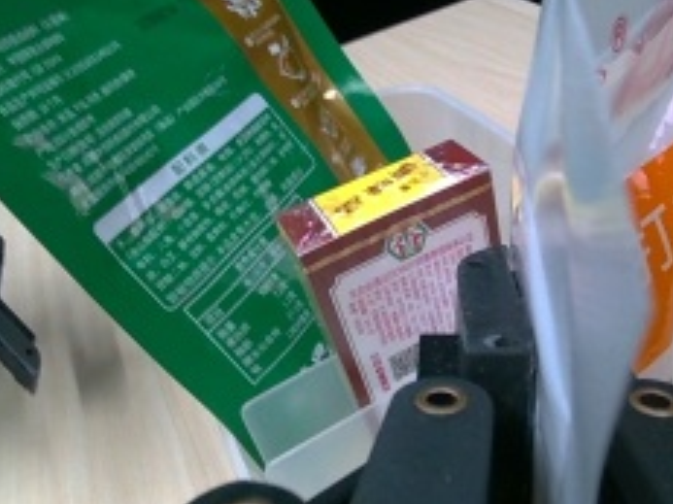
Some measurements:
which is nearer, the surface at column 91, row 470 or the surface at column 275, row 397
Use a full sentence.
From the camera's viewpoint, the closer of the surface at column 91, row 470 and the surface at column 275, row 397 is the surface at column 275, row 397.
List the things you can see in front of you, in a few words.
Green package, maroon and yellow box, translucent container, clear plastic packaging, black gripper parts, light wood-look surface
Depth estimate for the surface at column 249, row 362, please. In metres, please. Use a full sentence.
In camera coordinates, the surface at column 249, row 362 has a depth of 0.23 m.
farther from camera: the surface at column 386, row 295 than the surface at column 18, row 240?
No.
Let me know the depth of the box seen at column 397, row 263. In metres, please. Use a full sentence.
The camera sees the box seen at column 397, row 263 at a depth of 0.17 m.
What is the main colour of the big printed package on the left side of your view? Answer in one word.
Green
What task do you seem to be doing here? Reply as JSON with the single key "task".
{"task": "moving packaged goods into or out of a translucent plastic container"}
